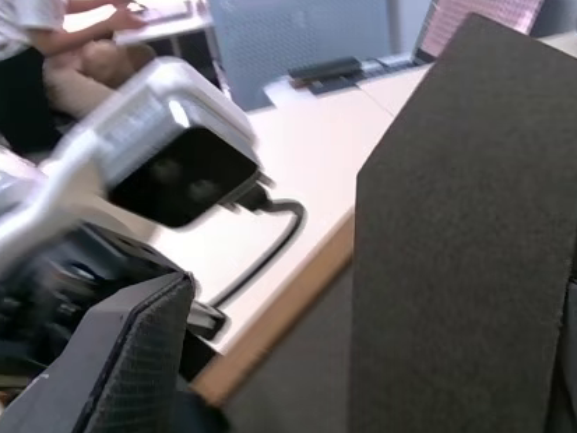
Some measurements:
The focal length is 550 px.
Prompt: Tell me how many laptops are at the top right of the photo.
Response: There is one laptop at the top right.

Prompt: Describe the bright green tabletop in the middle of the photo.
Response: The tabletop in the middle is white or cream, not bright green.

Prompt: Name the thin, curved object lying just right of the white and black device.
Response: A black cable

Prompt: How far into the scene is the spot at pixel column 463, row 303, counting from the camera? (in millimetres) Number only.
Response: 90

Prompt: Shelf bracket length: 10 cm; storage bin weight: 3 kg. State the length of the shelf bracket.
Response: The shelf bracket is 10 cm long.

